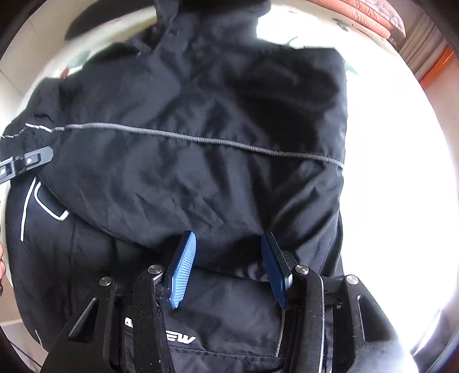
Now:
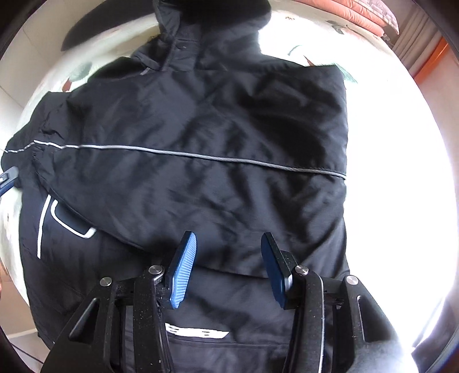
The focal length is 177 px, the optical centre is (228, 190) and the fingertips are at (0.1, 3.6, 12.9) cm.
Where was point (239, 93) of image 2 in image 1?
[228, 74]
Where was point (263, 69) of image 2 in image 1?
[256, 51]
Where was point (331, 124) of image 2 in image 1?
[327, 105]
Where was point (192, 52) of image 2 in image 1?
[185, 37]
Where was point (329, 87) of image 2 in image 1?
[326, 67]
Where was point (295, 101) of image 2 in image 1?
[287, 81]
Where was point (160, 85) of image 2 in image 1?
[147, 65]
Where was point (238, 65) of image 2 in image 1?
[231, 48]
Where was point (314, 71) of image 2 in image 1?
[309, 51]
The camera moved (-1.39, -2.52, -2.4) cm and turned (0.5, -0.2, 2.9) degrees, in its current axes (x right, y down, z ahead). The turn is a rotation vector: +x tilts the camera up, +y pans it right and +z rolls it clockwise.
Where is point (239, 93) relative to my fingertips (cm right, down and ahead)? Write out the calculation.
Match in image 1: (228, 74)
Lens distortion: too large to triangulate
Depth ≈ 18.2 cm
Right of the camera ≈ 1.3 cm
Down from the camera ≈ -11.2 cm
From the fingertips = (right, down, depth) − fingertips = (1.3, -11.2, 18.2) − (0.1, 3.6, 12.9) = (1.2, -14.8, 5.3) cm
Between the fingers? no
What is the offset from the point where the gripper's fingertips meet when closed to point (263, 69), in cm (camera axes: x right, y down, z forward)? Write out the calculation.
Match in image 1: (256, 51)
Lens distortion: too large to triangulate
Depth ≈ 18.4 cm
Right of the camera ≈ 4.5 cm
Down from the camera ≈ -15.5 cm
From the fingertips = (right, down, depth) − fingertips = (4.5, -15.5, 18.4) − (0.1, 3.6, 12.9) = (4.4, -19.1, 5.5) cm
Between the fingers? no
